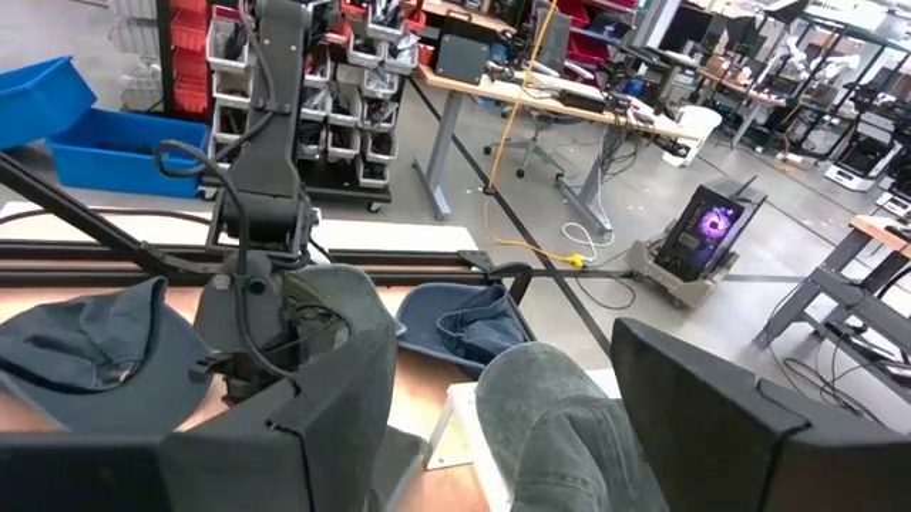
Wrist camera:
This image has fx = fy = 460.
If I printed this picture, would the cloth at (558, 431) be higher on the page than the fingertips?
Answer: No.
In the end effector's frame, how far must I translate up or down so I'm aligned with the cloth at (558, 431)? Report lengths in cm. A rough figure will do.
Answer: The gripper should go 22 centimeters down.
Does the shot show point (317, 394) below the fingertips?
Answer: Yes.
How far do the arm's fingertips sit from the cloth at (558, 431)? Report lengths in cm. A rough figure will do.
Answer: 31 centimeters away.
